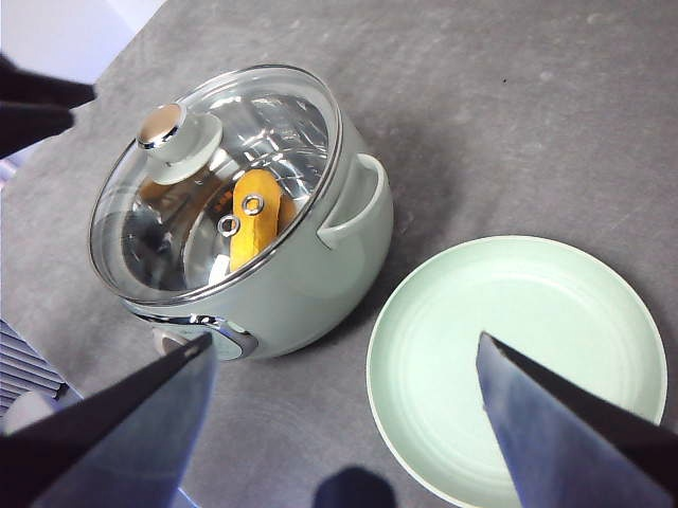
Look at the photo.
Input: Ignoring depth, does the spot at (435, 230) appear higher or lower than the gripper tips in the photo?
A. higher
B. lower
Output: A. higher
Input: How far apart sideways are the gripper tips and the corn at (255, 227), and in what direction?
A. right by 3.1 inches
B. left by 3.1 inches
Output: B. left by 3.1 inches
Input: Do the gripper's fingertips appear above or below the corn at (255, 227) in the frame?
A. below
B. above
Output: A. below
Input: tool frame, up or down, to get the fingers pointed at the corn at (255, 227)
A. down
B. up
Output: A. down
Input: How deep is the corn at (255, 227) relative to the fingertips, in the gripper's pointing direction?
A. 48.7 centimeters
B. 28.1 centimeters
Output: B. 28.1 centimeters
